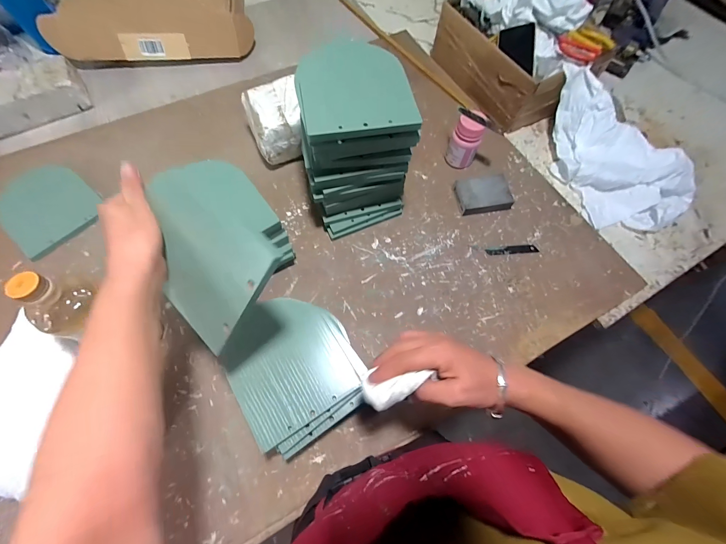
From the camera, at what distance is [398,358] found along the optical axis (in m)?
0.32

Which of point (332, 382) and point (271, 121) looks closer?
point (332, 382)

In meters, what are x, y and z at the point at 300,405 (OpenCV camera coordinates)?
(-0.080, 0.172, 0.395)

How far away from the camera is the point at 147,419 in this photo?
0.805ft

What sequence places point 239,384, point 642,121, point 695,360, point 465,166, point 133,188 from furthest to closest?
point 695,360
point 642,121
point 465,166
point 239,384
point 133,188

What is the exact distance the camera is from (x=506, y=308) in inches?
20.72

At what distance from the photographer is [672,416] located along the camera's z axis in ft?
4.07

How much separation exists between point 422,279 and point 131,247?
420 mm

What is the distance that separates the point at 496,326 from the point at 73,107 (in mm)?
986

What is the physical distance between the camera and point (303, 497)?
0.42 metres

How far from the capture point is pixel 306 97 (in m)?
0.40

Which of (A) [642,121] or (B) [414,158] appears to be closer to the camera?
(B) [414,158]

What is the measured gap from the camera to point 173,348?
489 millimetres

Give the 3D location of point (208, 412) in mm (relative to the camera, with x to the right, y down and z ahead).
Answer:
(-231, 210, 458)

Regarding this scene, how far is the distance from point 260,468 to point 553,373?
55.59 inches

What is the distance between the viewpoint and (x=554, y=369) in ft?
4.58

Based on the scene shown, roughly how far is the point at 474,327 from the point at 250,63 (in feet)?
2.74

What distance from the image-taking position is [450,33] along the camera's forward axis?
730 millimetres

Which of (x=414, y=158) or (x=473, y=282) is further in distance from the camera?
(x=414, y=158)

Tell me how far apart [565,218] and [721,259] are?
951mm

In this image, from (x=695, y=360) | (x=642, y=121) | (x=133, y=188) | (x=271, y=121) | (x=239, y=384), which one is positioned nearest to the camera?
(x=133, y=188)

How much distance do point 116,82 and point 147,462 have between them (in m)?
0.86

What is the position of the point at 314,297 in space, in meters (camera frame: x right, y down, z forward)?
(-0.084, 0.043, 0.526)
